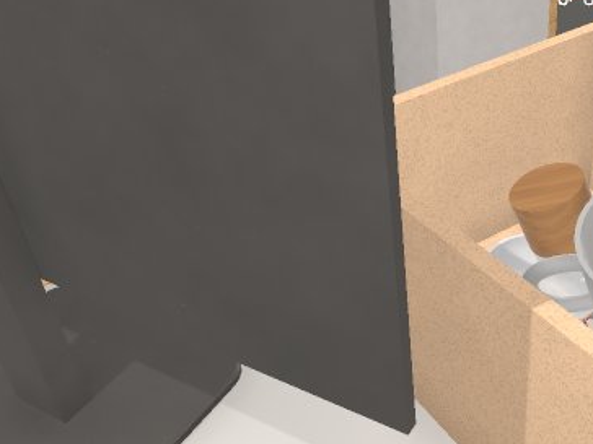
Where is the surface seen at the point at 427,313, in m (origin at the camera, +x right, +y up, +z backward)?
(0.083, -0.058, -0.483)

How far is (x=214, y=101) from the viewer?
0.33m

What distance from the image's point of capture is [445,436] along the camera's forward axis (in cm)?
52.6

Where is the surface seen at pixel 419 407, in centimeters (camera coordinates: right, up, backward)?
(8.8, -13.3, -55.0)

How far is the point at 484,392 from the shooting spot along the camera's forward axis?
453mm

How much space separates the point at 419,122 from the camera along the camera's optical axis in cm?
58.6

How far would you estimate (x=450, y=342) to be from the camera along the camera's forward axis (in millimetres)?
469

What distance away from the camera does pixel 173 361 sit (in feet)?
2.00

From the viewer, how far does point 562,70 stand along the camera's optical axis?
635 mm

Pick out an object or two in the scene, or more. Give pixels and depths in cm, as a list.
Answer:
- cylinder (549, 207): 53.5 cm
- monitor (126, 126): 37.3 cm

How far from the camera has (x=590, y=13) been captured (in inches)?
29.48

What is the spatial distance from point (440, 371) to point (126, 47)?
0.945 ft
